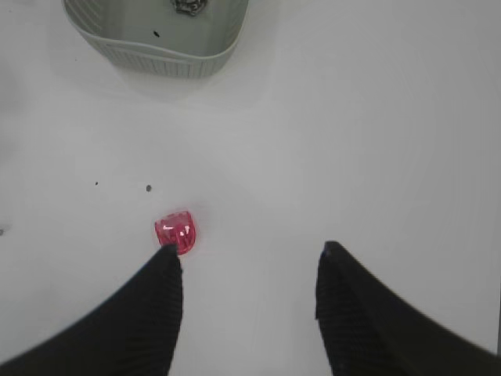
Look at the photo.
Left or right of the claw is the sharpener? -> left
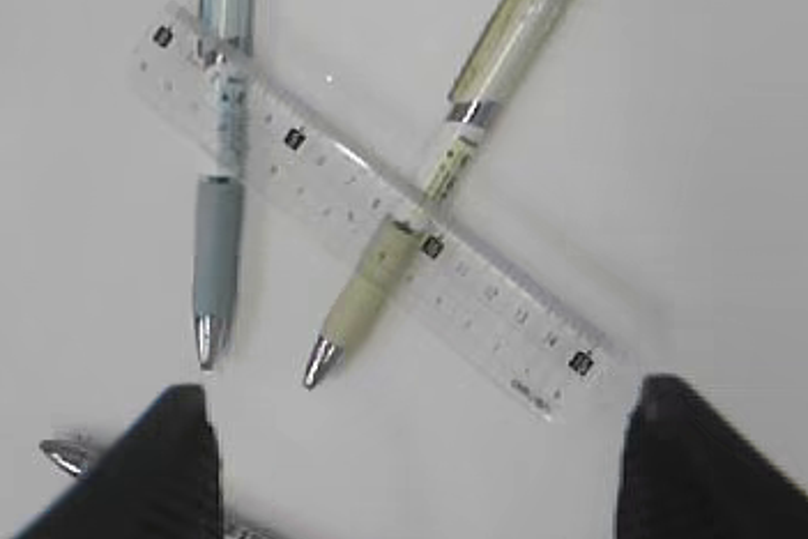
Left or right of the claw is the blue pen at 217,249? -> left
